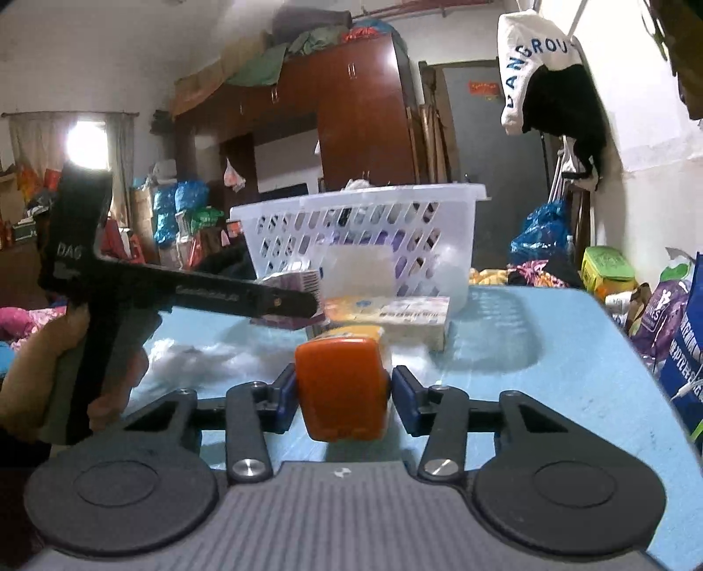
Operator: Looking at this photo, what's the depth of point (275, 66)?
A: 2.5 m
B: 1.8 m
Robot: A
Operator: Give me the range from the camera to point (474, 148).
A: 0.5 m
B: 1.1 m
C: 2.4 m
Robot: C
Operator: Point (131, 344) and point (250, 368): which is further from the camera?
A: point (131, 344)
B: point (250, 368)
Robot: B
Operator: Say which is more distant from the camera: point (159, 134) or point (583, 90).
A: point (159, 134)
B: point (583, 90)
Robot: A
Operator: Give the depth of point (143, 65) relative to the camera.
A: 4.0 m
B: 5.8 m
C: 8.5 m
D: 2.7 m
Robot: D
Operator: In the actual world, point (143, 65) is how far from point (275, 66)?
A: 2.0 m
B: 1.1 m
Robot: A
